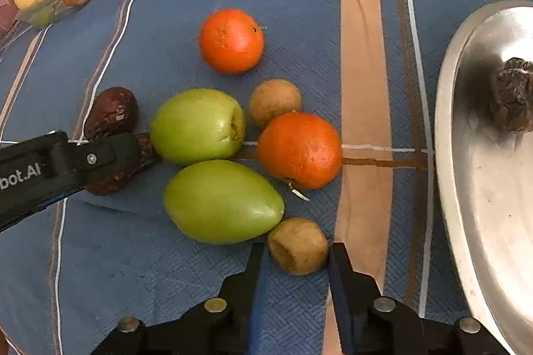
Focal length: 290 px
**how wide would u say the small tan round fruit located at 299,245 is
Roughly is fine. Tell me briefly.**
About 2 centimetres across.

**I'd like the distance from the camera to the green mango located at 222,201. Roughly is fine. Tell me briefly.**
It's 11 centimetres away.

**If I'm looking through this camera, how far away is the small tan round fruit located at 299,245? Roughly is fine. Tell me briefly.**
Looks like 12 centimetres.

